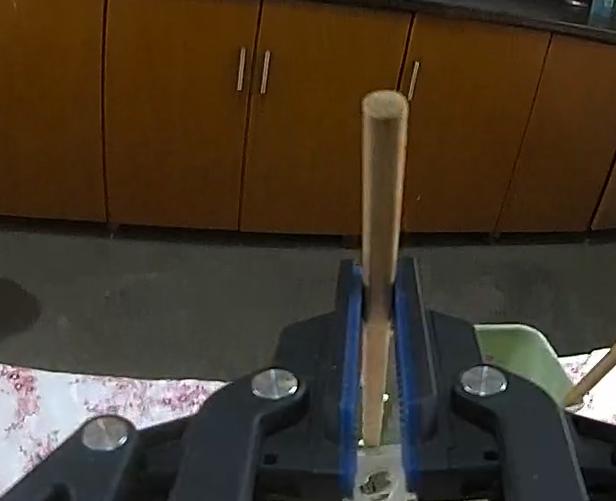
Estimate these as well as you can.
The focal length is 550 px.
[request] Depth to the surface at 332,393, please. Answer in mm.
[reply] The camera is 84 millimetres from the surface at 332,393.
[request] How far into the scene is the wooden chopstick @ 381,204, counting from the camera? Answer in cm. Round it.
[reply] That's 10 centimetres.
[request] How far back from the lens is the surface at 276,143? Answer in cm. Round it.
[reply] Depth: 140 centimetres.
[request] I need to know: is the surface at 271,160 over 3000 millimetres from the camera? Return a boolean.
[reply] false
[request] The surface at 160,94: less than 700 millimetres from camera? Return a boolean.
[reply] false
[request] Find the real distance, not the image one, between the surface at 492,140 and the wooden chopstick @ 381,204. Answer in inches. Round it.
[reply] They're about 59 inches apart.
